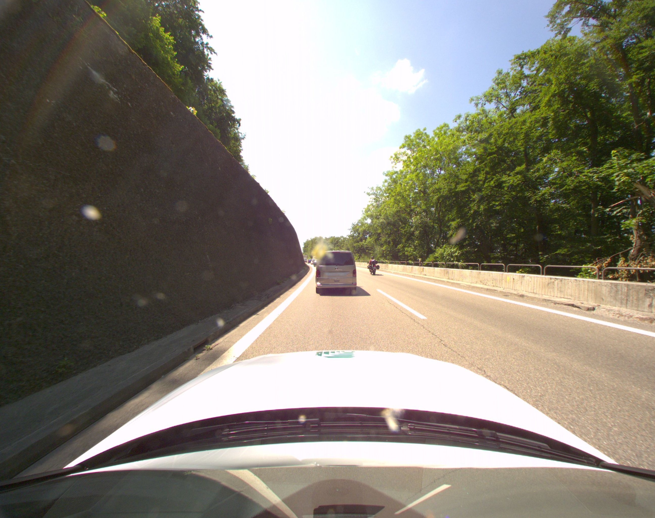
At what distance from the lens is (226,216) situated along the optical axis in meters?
9.08

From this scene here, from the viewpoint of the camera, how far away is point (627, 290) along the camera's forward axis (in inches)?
261

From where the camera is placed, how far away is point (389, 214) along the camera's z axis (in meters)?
44.3

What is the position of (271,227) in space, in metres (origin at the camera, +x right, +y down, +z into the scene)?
(-4.19, -2.04, 16.96)

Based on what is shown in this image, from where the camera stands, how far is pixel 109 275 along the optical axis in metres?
3.74

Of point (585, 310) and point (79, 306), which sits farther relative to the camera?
point (585, 310)

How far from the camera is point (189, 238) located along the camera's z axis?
20.5ft

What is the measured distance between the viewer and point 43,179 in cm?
326

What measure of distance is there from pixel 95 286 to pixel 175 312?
159 centimetres

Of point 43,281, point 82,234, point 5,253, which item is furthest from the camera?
point 82,234

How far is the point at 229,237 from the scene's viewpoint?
881cm

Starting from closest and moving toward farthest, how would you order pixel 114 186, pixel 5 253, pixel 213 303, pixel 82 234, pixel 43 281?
pixel 5 253 → pixel 43 281 → pixel 82 234 → pixel 114 186 → pixel 213 303

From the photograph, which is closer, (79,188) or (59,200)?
(59,200)

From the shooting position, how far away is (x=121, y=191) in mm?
4463

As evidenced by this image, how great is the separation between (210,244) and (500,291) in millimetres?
11488

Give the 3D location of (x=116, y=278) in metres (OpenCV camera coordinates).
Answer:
(-3.38, 0.33, 3.84)

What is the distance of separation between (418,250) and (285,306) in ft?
84.9

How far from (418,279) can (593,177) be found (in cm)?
1036

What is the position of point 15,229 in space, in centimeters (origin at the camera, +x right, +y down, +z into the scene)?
(-360, -32, 279)

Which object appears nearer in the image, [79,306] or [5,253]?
[5,253]

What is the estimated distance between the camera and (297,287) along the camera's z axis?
45.3 ft

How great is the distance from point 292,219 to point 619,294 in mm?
30694

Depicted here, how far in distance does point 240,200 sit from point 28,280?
913cm
